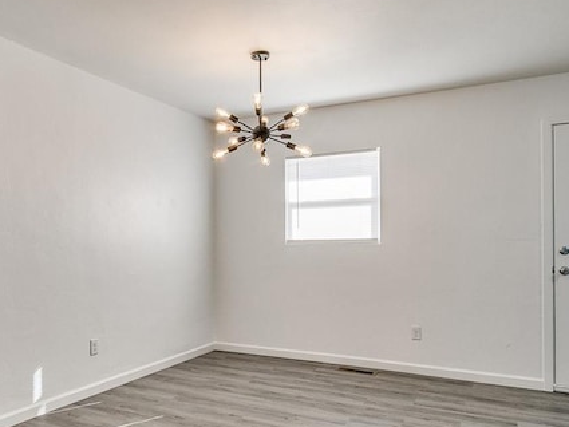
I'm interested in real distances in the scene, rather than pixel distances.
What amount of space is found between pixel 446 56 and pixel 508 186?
50.4 inches

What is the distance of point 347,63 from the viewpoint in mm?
3588

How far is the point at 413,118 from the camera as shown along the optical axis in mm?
4401

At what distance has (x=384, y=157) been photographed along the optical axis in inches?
177

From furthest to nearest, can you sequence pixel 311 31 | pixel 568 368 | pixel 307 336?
pixel 307 336 → pixel 568 368 → pixel 311 31

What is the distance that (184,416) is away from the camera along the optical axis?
3.17m

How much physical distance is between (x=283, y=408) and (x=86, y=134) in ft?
8.64

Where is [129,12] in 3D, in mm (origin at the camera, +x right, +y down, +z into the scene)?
(-911, -1168, 2750)

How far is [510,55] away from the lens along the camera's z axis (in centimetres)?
350

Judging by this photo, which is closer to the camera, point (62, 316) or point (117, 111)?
point (62, 316)

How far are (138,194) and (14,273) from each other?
1376mm

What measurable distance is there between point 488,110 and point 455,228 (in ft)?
3.45

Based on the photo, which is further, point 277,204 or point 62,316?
point 277,204

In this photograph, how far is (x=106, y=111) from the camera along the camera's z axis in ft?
12.8

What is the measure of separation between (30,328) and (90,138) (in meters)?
1.54

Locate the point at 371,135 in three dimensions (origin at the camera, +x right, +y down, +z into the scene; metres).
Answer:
(0.84, -0.74, 4.57)

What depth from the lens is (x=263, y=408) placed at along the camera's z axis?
11.0 feet

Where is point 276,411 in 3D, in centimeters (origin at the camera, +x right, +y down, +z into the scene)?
(-6, 145, 329)

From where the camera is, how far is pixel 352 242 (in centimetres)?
459

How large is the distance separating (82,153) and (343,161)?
2457 millimetres

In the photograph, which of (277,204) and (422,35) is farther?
(277,204)

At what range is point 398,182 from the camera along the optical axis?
14.5 feet

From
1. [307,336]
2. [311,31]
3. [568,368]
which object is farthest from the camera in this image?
[307,336]
